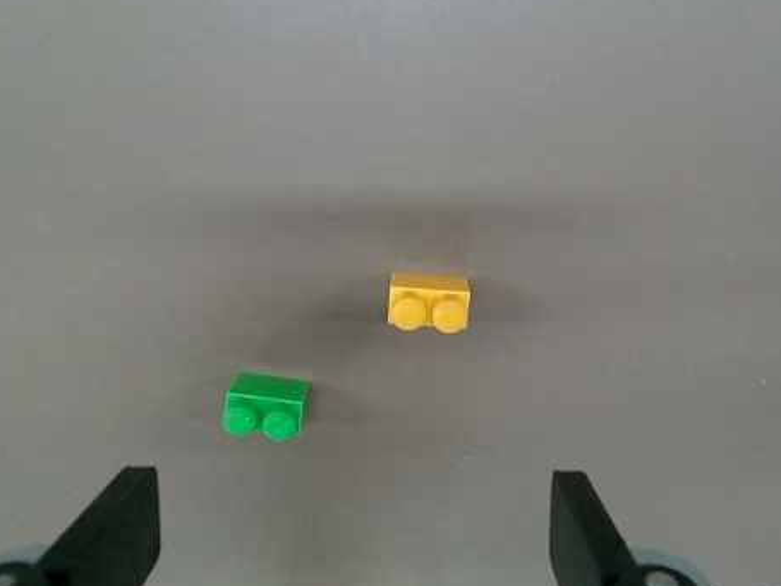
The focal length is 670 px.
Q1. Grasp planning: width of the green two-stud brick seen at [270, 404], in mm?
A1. 64 mm

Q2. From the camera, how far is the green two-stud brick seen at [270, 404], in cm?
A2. 53.7 cm or so.

